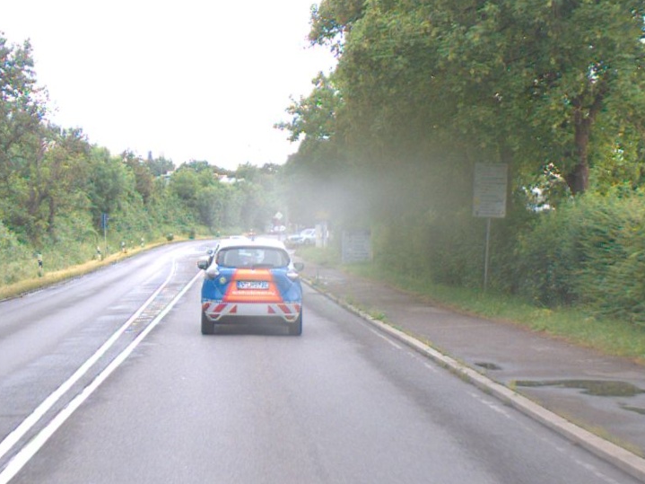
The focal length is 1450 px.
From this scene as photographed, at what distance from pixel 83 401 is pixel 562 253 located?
16.9m

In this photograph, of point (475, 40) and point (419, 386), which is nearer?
point (419, 386)

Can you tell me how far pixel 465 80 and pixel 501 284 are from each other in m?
5.55

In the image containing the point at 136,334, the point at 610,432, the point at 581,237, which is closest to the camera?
the point at 610,432

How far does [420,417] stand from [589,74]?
1859 cm

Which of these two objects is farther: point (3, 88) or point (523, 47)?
point (3, 88)

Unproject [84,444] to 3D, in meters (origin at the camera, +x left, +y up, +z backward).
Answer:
(1.73, -1.40, -10.46)

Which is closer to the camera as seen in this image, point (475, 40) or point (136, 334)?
point (136, 334)

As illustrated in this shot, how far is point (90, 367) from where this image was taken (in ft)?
54.5

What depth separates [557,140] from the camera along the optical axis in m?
32.2

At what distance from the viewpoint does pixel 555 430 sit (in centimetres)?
1173

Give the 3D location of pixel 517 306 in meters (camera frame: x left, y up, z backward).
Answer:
(-3.55, -1.13, -26.69)

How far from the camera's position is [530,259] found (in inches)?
1259

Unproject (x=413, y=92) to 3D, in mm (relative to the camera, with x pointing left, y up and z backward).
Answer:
(-2044, 3228, -32746)

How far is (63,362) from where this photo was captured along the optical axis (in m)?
17.3

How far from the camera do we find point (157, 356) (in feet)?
59.2

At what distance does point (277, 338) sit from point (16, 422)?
10286 mm

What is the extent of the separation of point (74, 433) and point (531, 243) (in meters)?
19.8

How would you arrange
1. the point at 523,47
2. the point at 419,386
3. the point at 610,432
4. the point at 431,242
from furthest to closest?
the point at 431,242, the point at 523,47, the point at 419,386, the point at 610,432

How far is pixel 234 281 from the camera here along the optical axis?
23.2 metres

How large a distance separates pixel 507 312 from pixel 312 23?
688 inches

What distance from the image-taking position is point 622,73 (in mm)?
29439

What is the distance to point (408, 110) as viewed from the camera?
33.1 meters
